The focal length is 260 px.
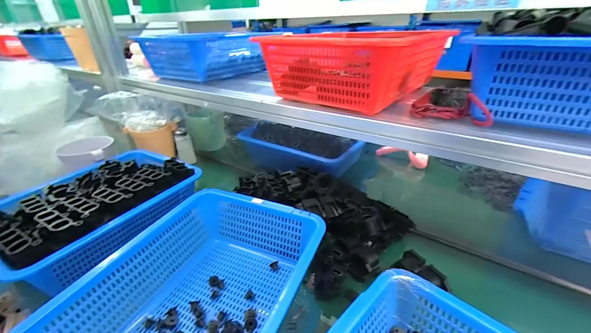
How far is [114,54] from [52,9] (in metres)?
0.988

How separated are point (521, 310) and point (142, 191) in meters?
0.990

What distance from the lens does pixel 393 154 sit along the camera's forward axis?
37.87 inches

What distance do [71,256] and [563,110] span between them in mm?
785

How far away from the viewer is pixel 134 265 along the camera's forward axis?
0.458 meters

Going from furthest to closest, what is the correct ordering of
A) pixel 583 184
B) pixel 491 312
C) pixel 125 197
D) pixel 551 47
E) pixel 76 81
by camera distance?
pixel 76 81 > pixel 491 312 > pixel 125 197 > pixel 583 184 > pixel 551 47

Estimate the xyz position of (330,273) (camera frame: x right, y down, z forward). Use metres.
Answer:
(0.063, 0.191, 0.473)

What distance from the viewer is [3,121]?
75.8 centimetres

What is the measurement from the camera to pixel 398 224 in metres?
0.599

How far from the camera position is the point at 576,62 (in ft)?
1.007

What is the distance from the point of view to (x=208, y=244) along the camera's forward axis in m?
0.595

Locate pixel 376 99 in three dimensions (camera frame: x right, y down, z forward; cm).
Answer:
(13.1, -10.8, 42.7)

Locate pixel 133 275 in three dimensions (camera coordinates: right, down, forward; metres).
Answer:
(-0.280, 0.189, 0.458)

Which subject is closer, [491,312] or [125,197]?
[125,197]

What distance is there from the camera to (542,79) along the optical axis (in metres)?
0.332

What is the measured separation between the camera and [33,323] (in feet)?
1.112

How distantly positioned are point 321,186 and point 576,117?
0.422 metres

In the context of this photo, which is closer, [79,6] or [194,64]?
[194,64]

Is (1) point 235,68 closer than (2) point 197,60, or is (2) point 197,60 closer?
(2) point 197,60

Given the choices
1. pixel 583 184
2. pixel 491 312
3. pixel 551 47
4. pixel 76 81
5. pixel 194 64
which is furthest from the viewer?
pixel 76 81

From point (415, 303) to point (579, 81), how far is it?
0.348 m

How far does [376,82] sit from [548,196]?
449 millimetres

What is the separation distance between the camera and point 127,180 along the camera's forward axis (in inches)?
23.32
